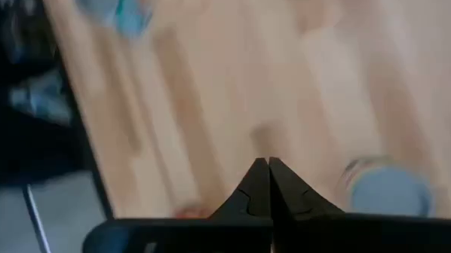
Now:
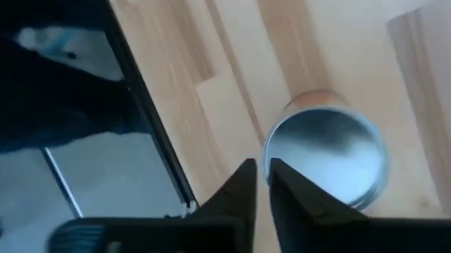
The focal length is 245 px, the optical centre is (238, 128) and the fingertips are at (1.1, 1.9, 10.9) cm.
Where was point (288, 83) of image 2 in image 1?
[194, 174]
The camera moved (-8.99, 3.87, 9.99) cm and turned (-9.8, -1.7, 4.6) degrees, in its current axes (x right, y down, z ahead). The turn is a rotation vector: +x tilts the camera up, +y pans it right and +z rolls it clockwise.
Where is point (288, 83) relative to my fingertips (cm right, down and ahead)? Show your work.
Same point in image 1: (194, 174)
Lens distortion: small
Without the rotation = (194, 174) rotated by (9.8, 1.7, -4.6) degrees = (204, 134)
Parallax in x = 204 − 288 = -84 px
Pixels from centre = 204 − 238 = -34 px
Depth = (focal length × move right − pixels from centre × move ahead) / parallax = (245 × (-8.99) − (-34) × 9.99) / (-84) = (-2202.55 − (-339.66)) / (-84) = -1862.89 / (-84) = 22.2 cm
Right of the camera = (x − centre x) × depth / focal length = (288 − 238) × 22.2 / 245 = 4.5 cm
Down from the camera = (y − centre y) × depth / focal length = (83 − 128) × 22.2 / 245 = -4.1 cm
Offset = (right, down, depth) − fingertips = (4.5, -4.1, 22.2) − (1.1, 1.9, 10.9) = (3.4, -6.0, 11.3) cm
Between the fingers? no
